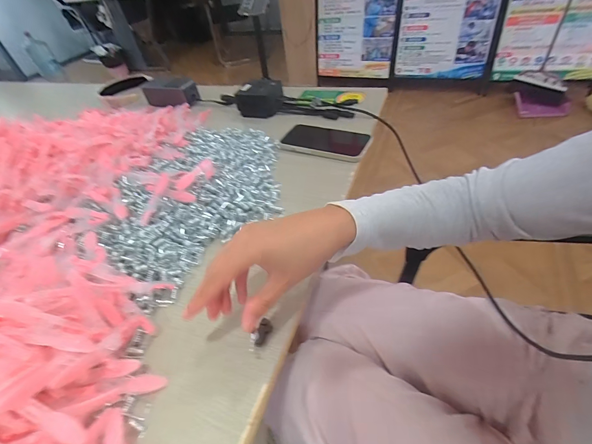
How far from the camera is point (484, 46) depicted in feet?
5.932

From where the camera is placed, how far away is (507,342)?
38.3 cm

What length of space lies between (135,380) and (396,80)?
2.215m

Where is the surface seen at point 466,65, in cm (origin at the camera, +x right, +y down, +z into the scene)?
(103.8, -95.2, 186.8)

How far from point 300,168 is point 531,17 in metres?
1.999

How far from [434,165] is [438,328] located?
1537 millimetres

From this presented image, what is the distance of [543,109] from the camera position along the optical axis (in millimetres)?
1744

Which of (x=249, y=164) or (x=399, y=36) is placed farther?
(x=399, y=36)

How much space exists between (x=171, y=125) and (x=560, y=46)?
214.3 cm

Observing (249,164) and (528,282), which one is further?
(528,282)

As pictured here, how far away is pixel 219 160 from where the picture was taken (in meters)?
0.488

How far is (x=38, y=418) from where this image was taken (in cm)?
21.6

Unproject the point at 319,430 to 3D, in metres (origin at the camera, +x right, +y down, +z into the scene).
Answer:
(0.023, 0.206, 0.304)

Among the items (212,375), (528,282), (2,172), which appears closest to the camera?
(212,375)

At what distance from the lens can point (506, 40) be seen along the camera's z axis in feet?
5.783

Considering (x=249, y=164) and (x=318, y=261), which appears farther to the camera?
(x=249, y=164)

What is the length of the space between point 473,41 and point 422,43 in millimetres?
279

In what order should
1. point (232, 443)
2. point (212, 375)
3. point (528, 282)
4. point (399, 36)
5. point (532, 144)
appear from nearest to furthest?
point (232, 443)
point (212, 375)
point (528, 282)
point (532, 144)
point (399, 36)

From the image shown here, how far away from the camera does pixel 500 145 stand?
68.28 inches

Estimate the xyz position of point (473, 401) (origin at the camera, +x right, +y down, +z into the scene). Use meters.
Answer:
(0.224, 0.226, 0.386)

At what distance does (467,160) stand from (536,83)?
61.7cm

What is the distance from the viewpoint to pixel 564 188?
272 mm

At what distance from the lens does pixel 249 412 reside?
0.248 metres
